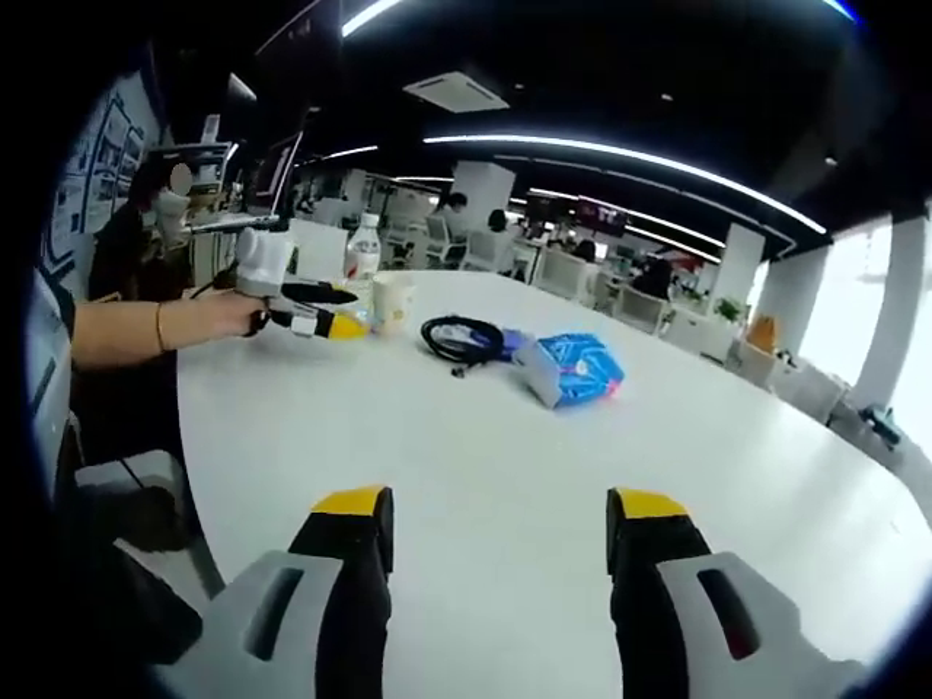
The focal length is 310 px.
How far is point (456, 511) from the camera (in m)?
0.21
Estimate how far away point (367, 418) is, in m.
0.28
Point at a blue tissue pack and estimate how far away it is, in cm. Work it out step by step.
Position in the image: (571, 370)
Edges: (563, 335), (576, 403)
Size in pixels = √((576 − 563)² + (403 − 335)²) = 69 px
True size ≈ 9.5 cm
Depth = focal length × true size ÷ size in pixels = 310 × 9.5 ÷ 69 = 42.7 cm
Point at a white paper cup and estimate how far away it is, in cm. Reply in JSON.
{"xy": [393, 290], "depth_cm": 43.6}
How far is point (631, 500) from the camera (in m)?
0.09
